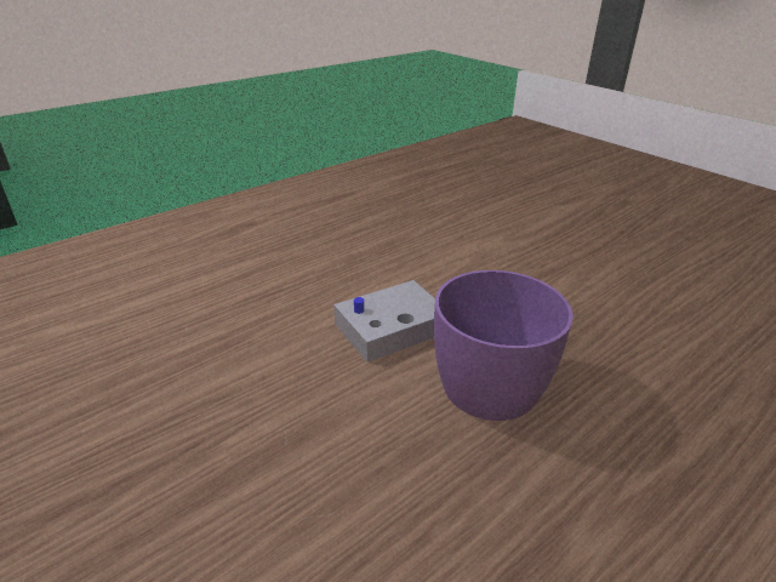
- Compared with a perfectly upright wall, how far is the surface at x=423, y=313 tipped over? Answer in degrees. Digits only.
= 90
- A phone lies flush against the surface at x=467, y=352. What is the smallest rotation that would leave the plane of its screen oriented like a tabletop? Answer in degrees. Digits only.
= 88
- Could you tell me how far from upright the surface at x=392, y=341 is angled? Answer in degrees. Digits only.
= 1
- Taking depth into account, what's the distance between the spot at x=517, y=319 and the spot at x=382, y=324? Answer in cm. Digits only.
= 15
